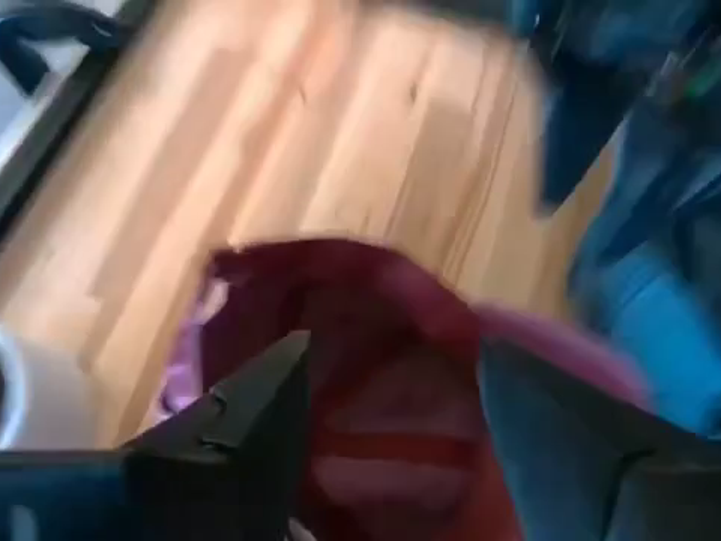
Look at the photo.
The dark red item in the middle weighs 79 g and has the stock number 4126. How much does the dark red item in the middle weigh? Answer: 79 g
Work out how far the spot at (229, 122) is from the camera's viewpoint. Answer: 371 mm
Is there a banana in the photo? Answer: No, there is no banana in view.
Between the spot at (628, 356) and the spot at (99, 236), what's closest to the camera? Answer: the spot at (628, 356)
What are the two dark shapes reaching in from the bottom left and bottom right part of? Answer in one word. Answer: Gripper
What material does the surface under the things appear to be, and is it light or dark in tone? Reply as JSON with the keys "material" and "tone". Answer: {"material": "wood", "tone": "light"}
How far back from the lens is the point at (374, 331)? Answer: 302 mm
